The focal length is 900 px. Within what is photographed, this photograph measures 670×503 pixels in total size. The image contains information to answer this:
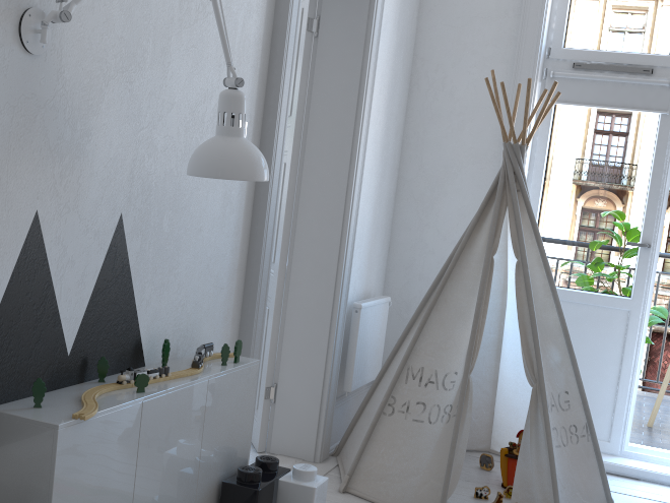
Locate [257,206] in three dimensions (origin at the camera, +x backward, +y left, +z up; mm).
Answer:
(-2947, 251, 144)

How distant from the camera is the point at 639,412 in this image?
218 inches

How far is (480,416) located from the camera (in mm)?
4198

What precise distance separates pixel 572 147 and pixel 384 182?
3.06 feet

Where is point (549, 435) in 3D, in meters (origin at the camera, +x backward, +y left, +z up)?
(-3.31, -0.80, -0.69)

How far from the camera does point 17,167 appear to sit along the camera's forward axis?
1868mm

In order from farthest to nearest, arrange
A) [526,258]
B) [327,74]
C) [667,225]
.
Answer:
[667,225]
[327,74]
[526,258]

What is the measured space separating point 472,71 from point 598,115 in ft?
2.10

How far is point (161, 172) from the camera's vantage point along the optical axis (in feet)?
7.86

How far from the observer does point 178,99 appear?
2426mm

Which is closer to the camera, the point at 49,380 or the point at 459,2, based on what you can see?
the point at 49,380

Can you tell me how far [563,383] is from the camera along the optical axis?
3.57 metres

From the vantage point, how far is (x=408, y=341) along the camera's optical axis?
382 centimetres

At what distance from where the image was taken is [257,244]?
9.68ft

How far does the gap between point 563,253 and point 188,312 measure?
2.33 m

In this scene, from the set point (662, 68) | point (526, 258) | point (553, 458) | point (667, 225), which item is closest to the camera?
point (553, 458)

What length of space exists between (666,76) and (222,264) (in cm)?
250

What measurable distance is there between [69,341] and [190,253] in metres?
0.57

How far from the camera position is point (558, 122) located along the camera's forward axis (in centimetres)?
437

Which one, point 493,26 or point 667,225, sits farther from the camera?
point 667,225

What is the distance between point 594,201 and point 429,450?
5.34 feet

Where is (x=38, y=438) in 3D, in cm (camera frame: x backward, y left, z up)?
(-183, 60, -38)

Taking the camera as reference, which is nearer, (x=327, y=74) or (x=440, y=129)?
(x=327, y=74)
